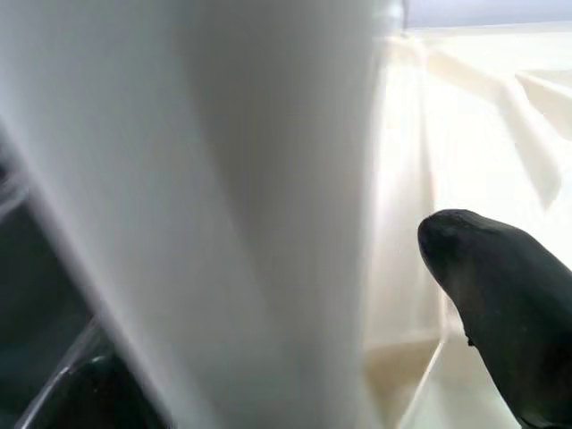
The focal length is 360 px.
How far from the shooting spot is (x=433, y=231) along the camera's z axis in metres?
0.09

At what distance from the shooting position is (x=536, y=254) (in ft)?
0.23

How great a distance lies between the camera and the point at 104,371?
0.214ft

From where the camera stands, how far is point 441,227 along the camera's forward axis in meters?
0.09

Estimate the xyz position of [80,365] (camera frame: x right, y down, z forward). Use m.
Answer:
(-0.039, 0.029, 0.067)

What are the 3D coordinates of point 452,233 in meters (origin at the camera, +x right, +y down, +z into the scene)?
(0.038, 0.005, 0.084)

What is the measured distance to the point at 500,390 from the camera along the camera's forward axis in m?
0.07

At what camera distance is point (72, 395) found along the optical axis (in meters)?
0.06

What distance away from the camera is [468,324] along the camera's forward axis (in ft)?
0.25

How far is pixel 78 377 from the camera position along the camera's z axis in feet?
0.20
